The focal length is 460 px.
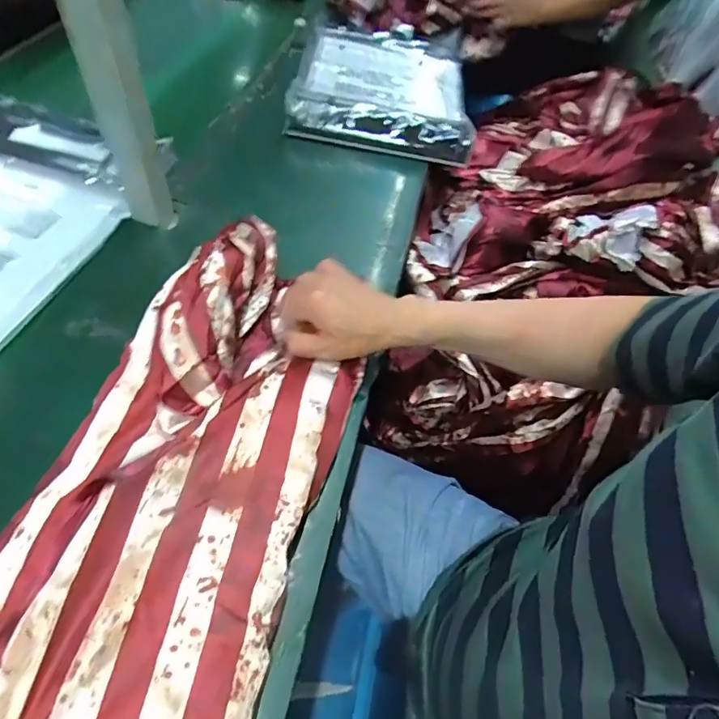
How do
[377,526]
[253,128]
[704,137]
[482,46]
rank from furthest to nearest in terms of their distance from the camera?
[482,46] > [704,137] > [253,128] > [377,526]

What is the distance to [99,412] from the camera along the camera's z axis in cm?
39.0

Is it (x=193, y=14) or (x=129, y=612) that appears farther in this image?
(x=193, y=14)

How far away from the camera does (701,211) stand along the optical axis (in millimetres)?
781

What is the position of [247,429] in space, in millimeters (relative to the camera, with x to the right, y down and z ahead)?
(-96, 60, 396)

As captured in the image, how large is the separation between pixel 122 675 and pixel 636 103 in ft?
3.842

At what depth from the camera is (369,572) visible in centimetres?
58.1

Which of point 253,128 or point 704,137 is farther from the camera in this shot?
point 704,137

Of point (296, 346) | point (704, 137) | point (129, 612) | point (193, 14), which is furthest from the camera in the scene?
point (193, 14)

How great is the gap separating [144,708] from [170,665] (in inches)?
0.93

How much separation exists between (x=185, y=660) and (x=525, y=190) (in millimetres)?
854

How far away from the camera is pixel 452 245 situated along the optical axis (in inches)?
30.72

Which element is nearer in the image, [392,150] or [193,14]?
[392,150]

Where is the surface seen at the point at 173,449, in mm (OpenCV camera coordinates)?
(-145, 70, 360)

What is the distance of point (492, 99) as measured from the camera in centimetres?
138.2

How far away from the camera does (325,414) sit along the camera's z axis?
0.419 meters

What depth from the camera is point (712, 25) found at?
118.7 centimetres

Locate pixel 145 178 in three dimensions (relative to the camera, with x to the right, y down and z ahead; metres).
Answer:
(-0.246, -0.208, 0.531)

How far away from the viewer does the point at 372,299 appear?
469mm

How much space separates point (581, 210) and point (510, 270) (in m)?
0.164

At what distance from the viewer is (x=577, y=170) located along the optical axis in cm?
82.2

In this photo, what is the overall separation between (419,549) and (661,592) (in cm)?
36.0

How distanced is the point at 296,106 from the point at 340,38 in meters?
0.376
